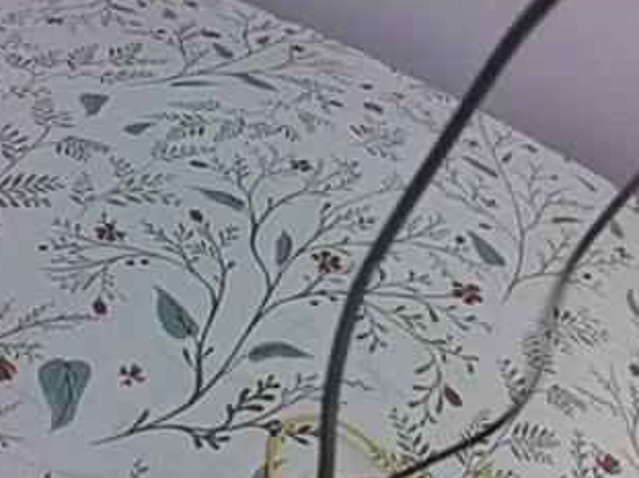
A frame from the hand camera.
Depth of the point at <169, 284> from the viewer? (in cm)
Estimated at 29.9 cm.
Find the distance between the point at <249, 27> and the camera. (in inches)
About 23.2 in from the camera.
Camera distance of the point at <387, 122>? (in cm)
It's roughly 50.4 cm from the lens.
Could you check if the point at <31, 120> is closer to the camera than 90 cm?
yes
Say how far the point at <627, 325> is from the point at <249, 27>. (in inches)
I'd say 15.5 in.
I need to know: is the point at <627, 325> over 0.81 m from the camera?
no
